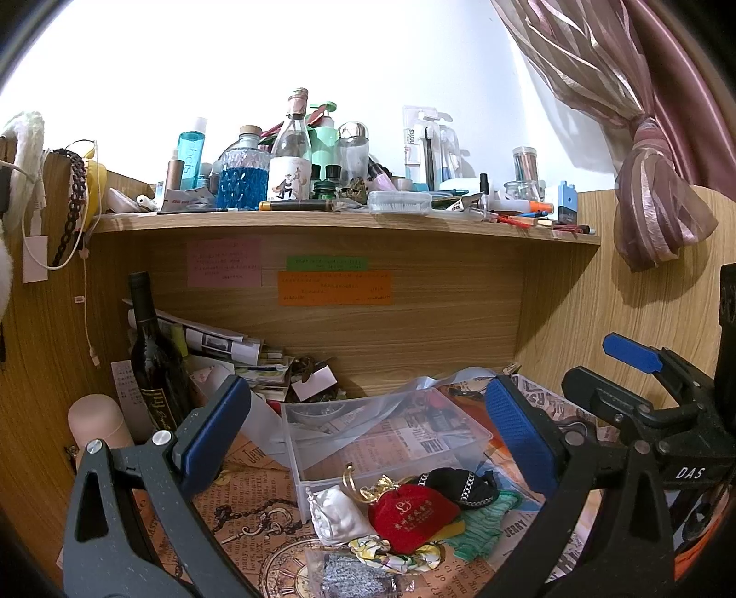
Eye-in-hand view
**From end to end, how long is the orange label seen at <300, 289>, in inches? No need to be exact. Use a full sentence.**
Lengthwise, the orange label seen at <300, 289> comes in at around 8 in.

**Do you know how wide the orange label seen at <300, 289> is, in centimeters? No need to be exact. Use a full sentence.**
Measured across, the orange label seen at <300, 289> comes to 6 cm.

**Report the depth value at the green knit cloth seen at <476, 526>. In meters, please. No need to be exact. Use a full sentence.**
The green knit cloth seen at <476, 526> lies at roughly 0.21 m from the camera.

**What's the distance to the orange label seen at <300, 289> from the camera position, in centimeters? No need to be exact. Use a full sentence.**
In camera coordinates, the orange label seen at <300, 289> has a depth of 49 cm.

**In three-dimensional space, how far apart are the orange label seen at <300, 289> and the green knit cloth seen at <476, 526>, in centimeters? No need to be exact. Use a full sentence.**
Measured point to point, the orange label seen at <300, 289> and the green knit cloth seen at <476, 526> are 45 cm apart.

